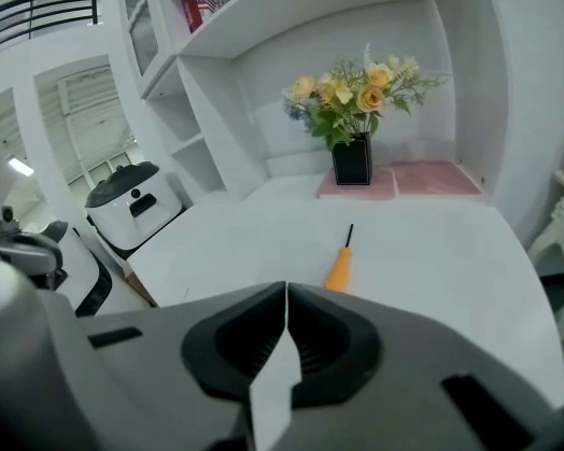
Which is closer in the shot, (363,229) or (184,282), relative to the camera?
(363,229)

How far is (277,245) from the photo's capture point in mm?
328

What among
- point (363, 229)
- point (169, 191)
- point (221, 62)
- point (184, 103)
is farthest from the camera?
point (169, 191)

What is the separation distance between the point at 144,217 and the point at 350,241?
106.3cm

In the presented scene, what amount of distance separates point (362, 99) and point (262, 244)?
1.047ft

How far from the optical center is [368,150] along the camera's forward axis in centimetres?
32.8

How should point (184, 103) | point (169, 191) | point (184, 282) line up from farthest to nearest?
point (169, 191) > point (184, 103) > point (184, 282)

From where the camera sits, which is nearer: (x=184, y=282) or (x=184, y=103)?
(x=184, y=282)

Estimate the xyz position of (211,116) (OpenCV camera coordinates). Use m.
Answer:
(-0.225, -0.332, 0.417)

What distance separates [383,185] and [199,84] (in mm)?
603

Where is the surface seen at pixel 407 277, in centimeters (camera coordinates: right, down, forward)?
(17.2, 7.6, 18.8)

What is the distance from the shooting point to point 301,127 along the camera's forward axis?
0.511 m

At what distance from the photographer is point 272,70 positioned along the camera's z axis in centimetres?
41.0

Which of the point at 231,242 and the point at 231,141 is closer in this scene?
the point at 231,242

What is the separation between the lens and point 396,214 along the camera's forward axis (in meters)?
0.281

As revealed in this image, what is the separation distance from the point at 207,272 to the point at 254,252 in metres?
0.109

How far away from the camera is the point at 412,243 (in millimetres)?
222

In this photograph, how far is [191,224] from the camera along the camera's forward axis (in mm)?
541

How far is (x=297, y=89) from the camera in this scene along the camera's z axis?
21.9cm

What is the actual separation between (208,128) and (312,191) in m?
0.373

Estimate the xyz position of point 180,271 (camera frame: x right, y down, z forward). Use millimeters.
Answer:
(-239, 113, 349)

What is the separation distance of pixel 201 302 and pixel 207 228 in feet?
1.436

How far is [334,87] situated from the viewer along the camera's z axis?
0.183 metres
